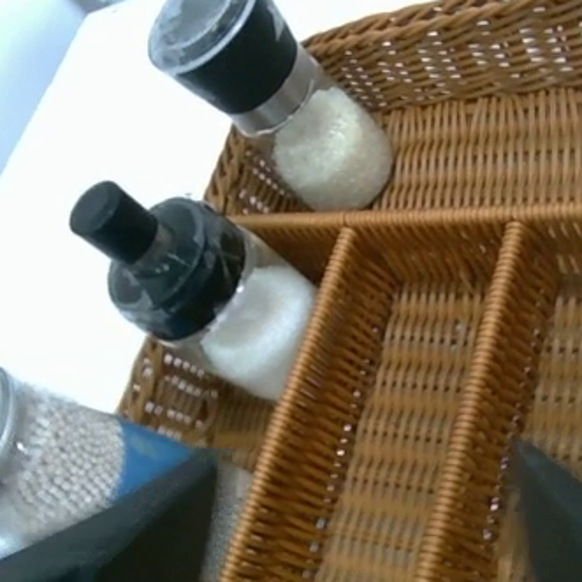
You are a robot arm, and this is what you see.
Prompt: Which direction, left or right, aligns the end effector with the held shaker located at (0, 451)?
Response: Left.

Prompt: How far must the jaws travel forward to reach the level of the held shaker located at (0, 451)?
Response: 44 mm.

